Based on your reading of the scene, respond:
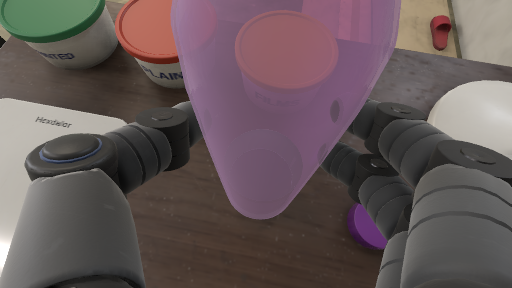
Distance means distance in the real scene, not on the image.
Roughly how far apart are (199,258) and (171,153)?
171 mm

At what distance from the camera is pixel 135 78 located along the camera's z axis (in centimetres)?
33.8

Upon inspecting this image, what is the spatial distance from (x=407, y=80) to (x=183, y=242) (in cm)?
34.8

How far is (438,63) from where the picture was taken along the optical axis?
1.198 ft

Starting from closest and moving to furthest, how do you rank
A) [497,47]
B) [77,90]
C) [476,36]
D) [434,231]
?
[434,231]
[77,90]
[497,47]
[476,36]

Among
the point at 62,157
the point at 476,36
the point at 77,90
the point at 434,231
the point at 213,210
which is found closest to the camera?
the point at 434,231

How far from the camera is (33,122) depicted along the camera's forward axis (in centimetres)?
28.7

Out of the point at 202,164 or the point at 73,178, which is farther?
the point at 202,164

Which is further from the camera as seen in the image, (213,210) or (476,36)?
(476,36)

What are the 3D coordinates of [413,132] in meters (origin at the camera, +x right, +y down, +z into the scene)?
(0.062, -0.005, 0.102)

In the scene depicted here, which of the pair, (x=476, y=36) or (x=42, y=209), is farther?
(x=476, y=36)

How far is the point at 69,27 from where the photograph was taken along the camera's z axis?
0.283m

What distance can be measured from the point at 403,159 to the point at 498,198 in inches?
1.50

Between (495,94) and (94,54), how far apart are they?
0.505m

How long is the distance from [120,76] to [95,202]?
317 mm

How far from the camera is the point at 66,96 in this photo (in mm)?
323

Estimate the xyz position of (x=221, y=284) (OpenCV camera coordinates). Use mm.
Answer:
(-33, 133, 243)

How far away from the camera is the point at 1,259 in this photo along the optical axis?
0.230 m

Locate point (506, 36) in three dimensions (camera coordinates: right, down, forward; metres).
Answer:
(1.122, -0.481, 1.153)

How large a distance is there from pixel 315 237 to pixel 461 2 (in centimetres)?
192.4

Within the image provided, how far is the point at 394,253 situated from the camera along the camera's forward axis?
90 millimetres

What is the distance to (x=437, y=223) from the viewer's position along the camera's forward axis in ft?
0.195

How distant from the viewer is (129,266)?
0.060 metres
